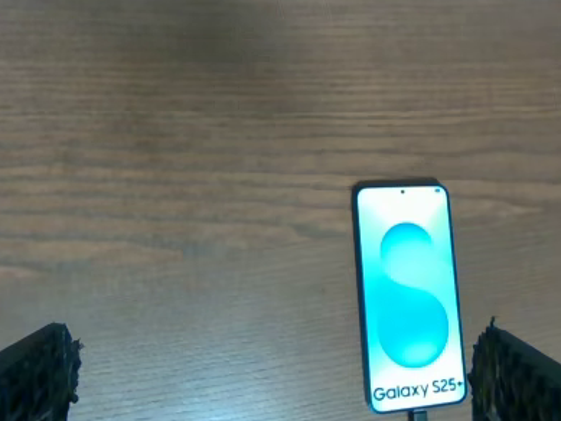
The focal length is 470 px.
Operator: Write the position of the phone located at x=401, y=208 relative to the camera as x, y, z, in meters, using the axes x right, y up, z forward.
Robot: 0.089, -0.016, 0.341
